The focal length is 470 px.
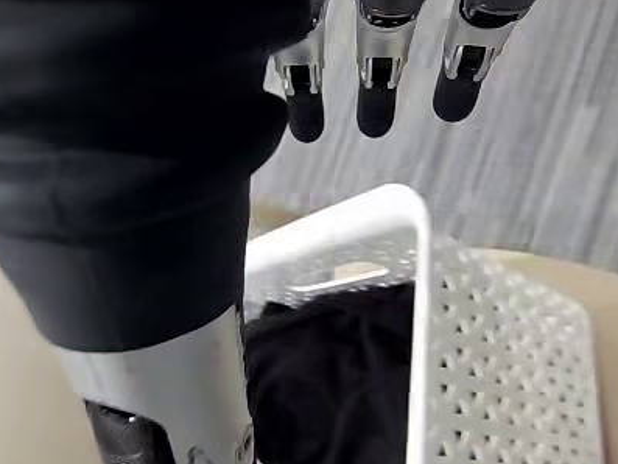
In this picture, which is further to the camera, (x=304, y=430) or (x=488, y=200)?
(x=488, y=200)

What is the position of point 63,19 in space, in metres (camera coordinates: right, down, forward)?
(-0.019, -0.017, 0.038)

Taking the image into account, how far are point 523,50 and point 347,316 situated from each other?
774mm

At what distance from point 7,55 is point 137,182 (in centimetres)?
1.5

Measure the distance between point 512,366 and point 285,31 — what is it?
179mm

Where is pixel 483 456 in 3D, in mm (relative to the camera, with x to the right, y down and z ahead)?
(64, 82, 170)

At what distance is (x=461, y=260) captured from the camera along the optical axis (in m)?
0.185

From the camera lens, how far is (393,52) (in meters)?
0.140

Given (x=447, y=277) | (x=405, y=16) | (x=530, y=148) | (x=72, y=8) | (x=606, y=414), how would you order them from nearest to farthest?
(x=72, y=8), (x=405, y=16), (x=447, y=277), (x=606, y=414), (x=530, y=148)

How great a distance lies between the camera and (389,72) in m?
0.152

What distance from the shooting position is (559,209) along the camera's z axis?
719 millimetres

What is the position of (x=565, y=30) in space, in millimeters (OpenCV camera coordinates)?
(434, -341, 790)

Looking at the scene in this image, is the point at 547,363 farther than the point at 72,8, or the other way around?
the point at 547,363

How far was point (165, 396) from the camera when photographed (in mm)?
63

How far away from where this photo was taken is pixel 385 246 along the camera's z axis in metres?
0.225

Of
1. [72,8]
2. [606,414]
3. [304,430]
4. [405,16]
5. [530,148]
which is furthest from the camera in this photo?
[530,148]

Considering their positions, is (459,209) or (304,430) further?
(459,209)

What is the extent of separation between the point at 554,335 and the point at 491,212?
65.4cm

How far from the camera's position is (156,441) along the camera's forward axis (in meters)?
0.066

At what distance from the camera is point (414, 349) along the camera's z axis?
0.555 ft

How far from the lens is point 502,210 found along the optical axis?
2.636ft

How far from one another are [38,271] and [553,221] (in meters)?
0.785

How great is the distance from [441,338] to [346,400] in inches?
4.85
